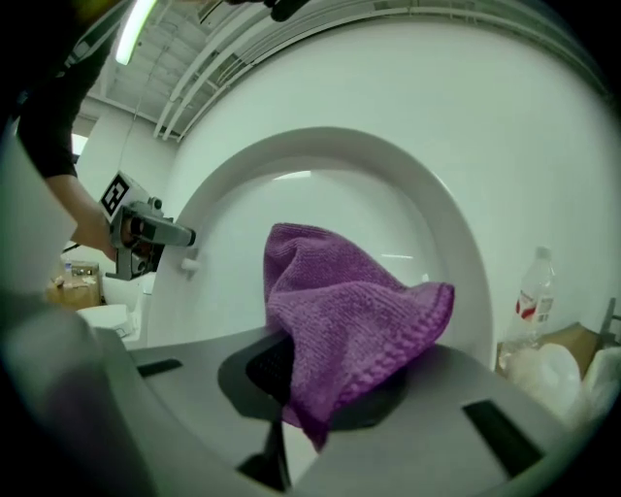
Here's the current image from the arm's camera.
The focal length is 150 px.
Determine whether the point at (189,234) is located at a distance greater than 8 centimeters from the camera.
Yep.

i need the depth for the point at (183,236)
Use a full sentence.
From where the picture was taken, the point at (183,236) is about 15.1 centimeters away.

